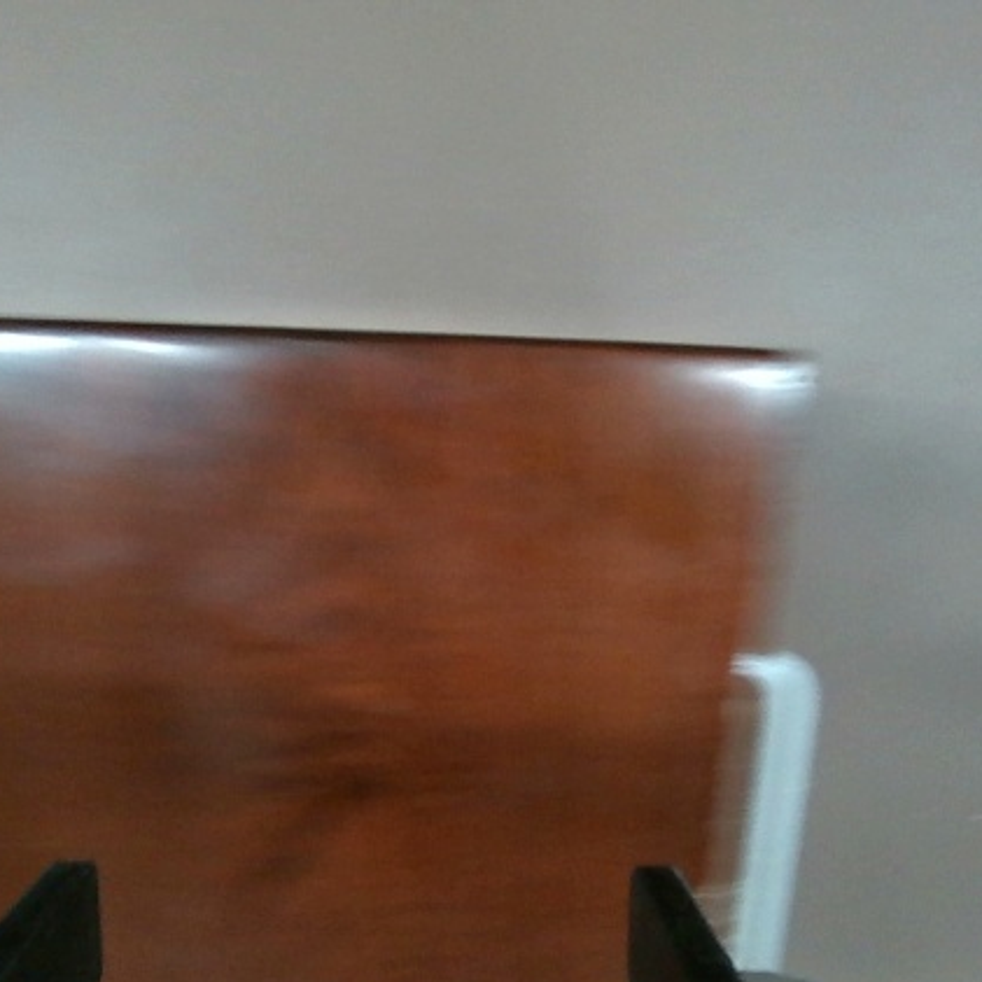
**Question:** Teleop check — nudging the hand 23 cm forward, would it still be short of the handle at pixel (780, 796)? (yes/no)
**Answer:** Yes

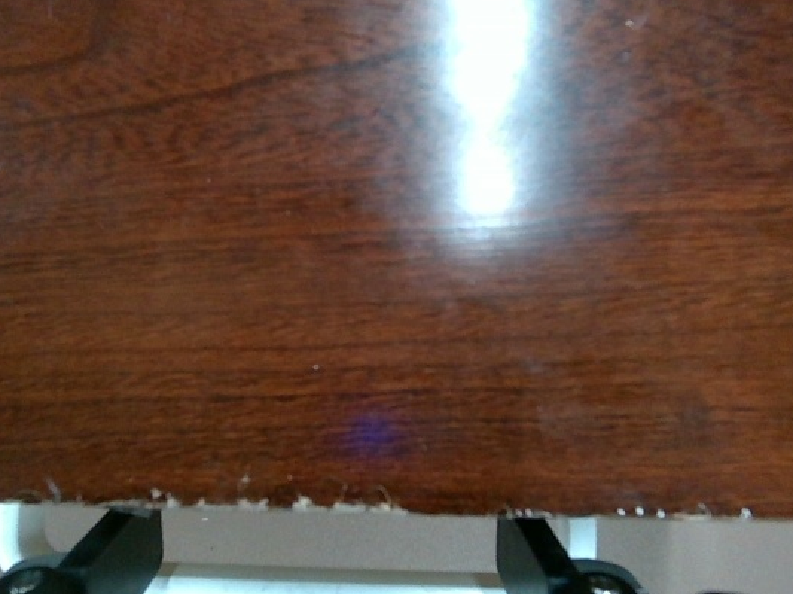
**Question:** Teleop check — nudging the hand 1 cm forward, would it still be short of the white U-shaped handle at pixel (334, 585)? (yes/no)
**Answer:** Yes

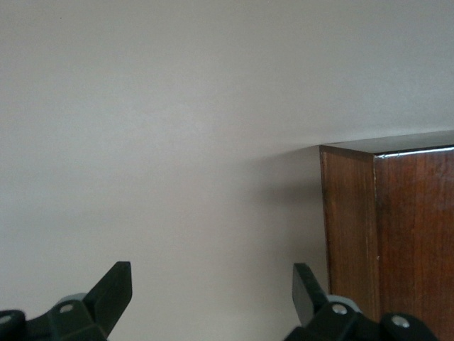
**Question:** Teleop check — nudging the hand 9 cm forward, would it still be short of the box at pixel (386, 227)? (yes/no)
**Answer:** Yes

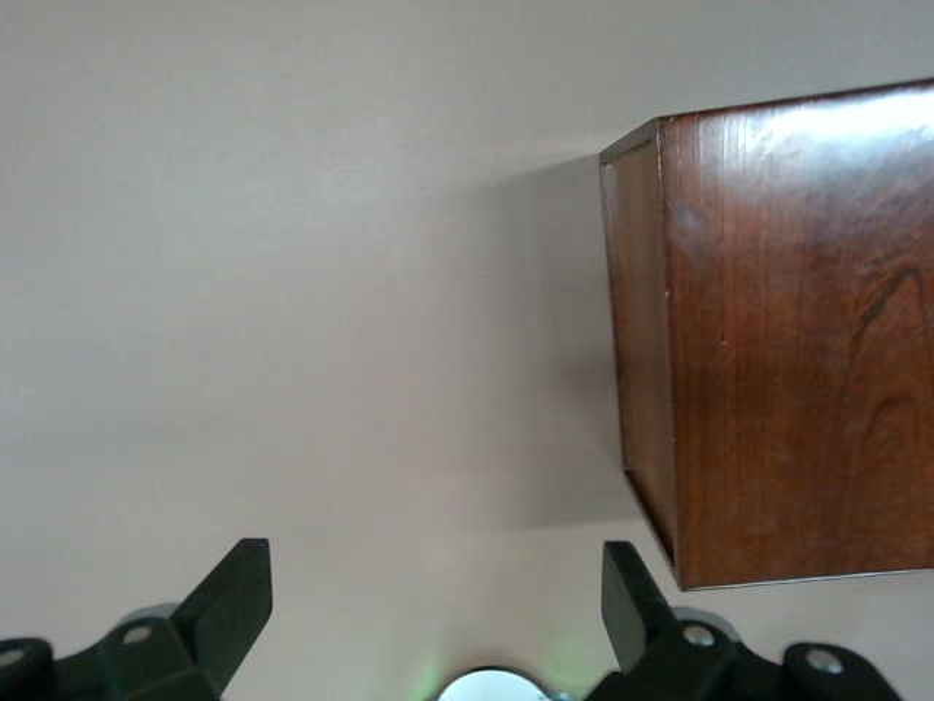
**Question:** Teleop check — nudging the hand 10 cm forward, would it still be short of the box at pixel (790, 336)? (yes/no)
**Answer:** Yes

